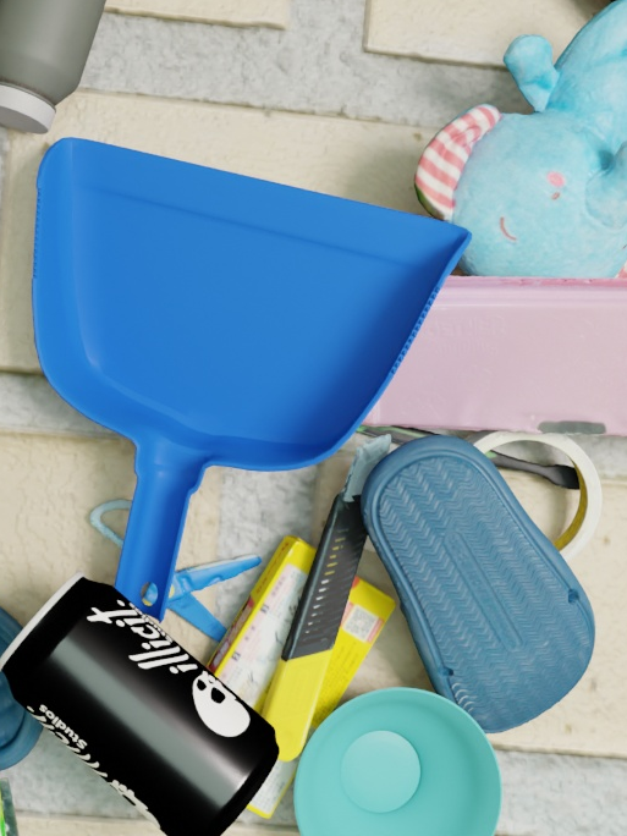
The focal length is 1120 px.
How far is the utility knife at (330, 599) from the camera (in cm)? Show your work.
Edge pixels: (386, 436), (279, 760)
Real span across the view ≈ 19.8 cm
Apparent span = √((386 - 279)² + (760 - 436)²) = 341 px
Depth = focal length · real span / apparent span = 1120 · 19.8 / 341 = 65.0 cm
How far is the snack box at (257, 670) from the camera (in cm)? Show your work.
Edge pixels: (377, 588), (247, 808)
Real span across the view ≈ 15.3 cm
Apparent span = √((377 - 247)² + (808 - 588)²) = 256 px
Depth = focal length · real span / apparent span = 1120 · 15.3 / 256 = 66.9 cm
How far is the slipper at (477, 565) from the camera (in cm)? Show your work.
Edge pixels: (410, 441), (545, 712)
Real span across the view ≈ 17.6 cm
Apparent span = √((545 - 410)² + (712 - 441)²) = 303 px
Depth = focal length · real span / apparent span = 1120 · 17.6 / 303 = 65.1 cm
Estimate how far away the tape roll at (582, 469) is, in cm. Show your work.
Edge pixels: (484, 434), (578, 553)
Real span across the view ≈ 9.2 cm
Apparent span = √((578 - 484)² + (553 - 434)²) = 152 px
Depth = focal length · real span / apparent span = 1120 · 9.2 / 152 = 67.8 cm
